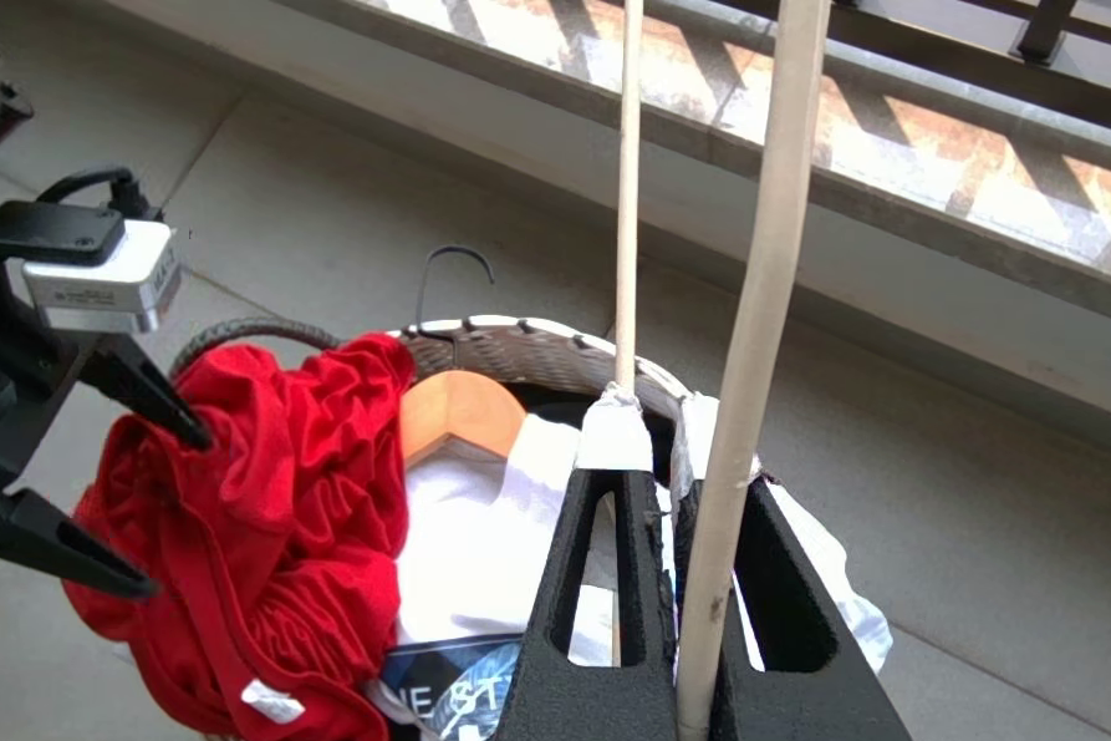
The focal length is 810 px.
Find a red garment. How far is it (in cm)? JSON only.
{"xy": [264, 521], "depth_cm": 39.0}
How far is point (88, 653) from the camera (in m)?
0.854
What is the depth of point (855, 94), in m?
0.563
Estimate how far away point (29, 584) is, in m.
0.891
